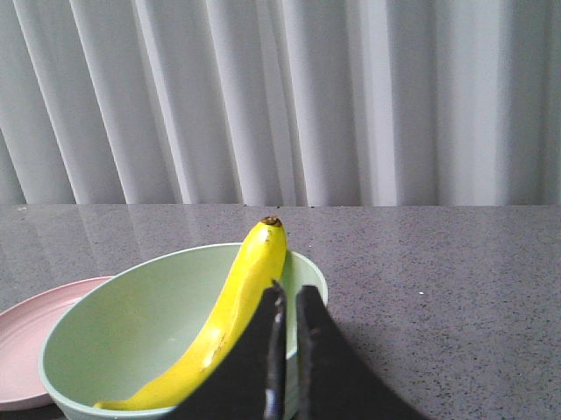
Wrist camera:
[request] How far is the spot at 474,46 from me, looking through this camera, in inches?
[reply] 22.8in
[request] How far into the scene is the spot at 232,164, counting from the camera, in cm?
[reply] 78.4cm
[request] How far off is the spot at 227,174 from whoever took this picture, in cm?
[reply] 79.4cm
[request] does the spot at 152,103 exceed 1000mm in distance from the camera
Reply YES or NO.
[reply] NO
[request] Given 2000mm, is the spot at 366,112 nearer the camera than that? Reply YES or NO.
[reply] YES
